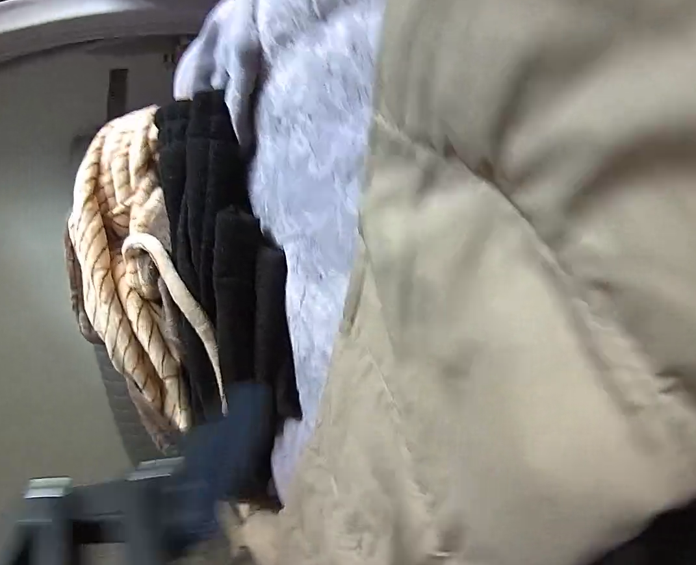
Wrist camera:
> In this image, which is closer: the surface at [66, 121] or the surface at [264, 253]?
the surface at [264, 253]
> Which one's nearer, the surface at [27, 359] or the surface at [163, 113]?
the surface at [163, 113]
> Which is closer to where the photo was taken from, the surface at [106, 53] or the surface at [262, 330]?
the surface at [262, 330]
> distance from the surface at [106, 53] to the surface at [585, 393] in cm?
around 184.8 cm
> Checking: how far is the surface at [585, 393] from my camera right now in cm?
around 7.2 cm
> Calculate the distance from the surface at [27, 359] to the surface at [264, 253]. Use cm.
around 179.1 cm
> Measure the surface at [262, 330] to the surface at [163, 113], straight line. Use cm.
around 23.9 cm
